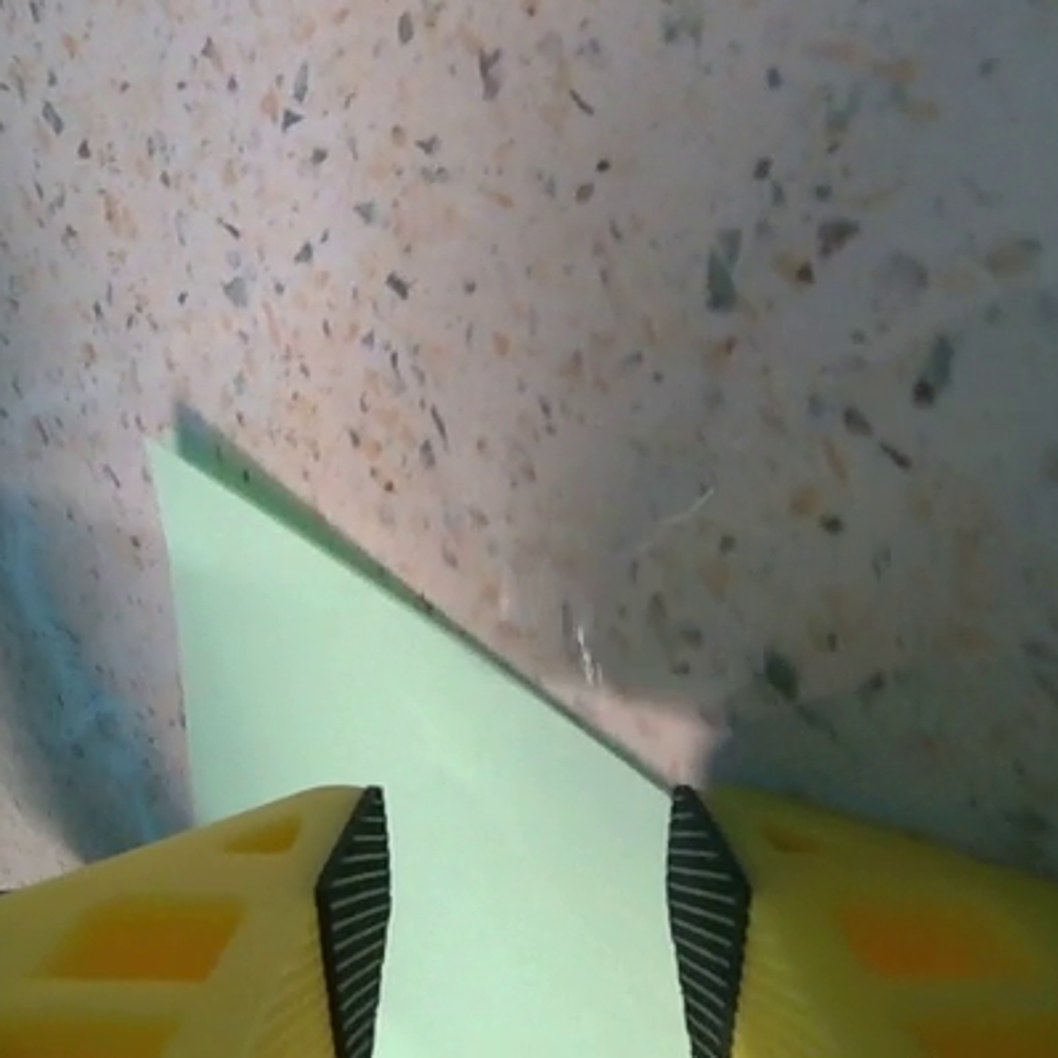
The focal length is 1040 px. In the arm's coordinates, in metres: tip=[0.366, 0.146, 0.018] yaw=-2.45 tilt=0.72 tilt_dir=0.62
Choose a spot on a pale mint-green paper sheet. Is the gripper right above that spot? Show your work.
Pale mint-green paper sheet: at (529, 963)
Spot straight below the gripper: (604, 772)
Offset right in the image ≈ -0.011 m
Offset up in the image ≈ -0.035 m
Image right, in the arm's axes = (cos(yaw), sin(yaw)) = (cos(-2.45), sin(-2.45)) = (-0.770, -0.638)
Image up, in the arm's axes = (-sin(yaw), cos(yaw)) = (0.638, -0.770)
Move = offset right × image right + offset up × image up = -0.011 × (-0.770, -0.638) + (-0.035) × (0.638, -0.770) = (-0.014, 0.034) m
New position = tip + move = (0.366, 0.146) + (-0.014, 0.034) = (0.352, 0.180) m
Length of the move = √((-0.014)² + 0.034²) = 0.037 m
Lined up (within 0.02 m)? 0.037 ≥ 0.02, so no
